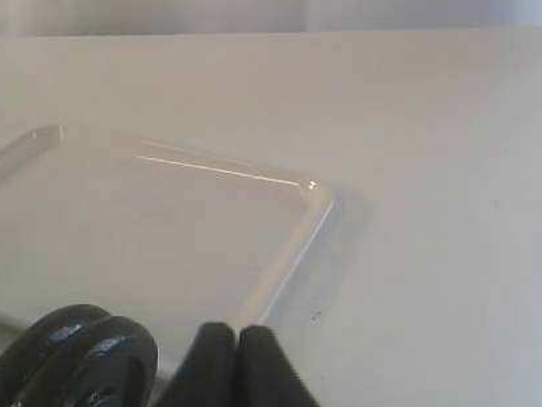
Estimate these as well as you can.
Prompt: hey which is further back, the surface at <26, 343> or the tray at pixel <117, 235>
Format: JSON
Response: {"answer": "tray at pixel <117, 235>"}

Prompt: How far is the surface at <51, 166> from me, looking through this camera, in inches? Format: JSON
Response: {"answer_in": 18.5}

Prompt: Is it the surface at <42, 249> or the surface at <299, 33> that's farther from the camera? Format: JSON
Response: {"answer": "surface at <299, 33>"}

